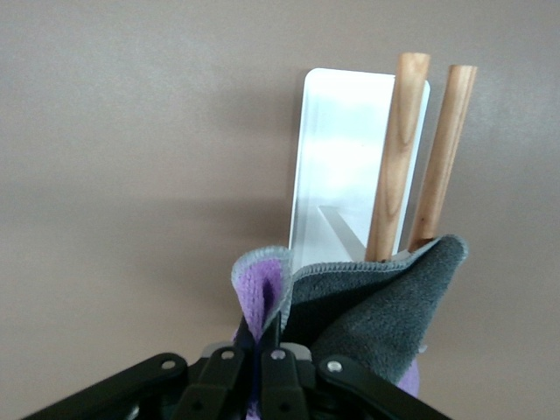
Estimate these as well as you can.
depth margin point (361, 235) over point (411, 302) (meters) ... 0.159
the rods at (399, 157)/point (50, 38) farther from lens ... point (50, 38)
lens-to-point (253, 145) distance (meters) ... 0.298
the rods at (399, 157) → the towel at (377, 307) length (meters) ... 0.077
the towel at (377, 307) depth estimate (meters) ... 0.166
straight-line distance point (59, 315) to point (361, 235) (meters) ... 0.312
